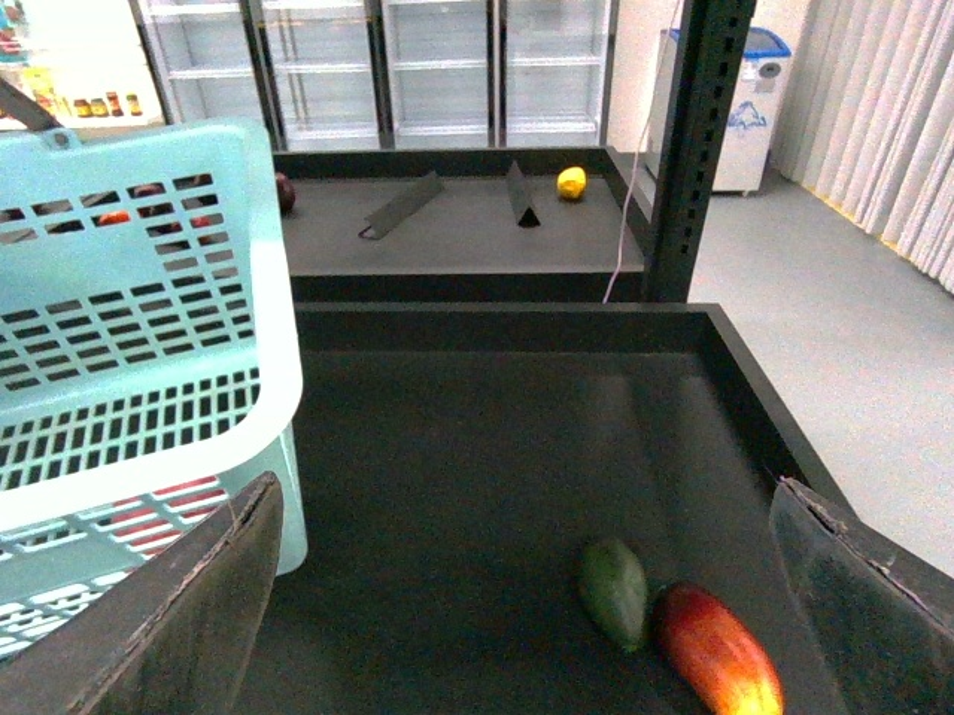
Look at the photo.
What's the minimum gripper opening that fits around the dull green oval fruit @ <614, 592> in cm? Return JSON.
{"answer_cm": 5.4}
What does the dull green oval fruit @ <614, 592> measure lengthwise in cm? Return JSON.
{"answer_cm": 9.0}
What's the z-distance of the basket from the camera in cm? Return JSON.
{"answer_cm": 47.4}
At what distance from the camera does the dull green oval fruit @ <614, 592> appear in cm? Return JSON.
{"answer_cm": 48.2}
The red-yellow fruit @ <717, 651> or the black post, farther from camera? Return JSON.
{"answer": "black post"}
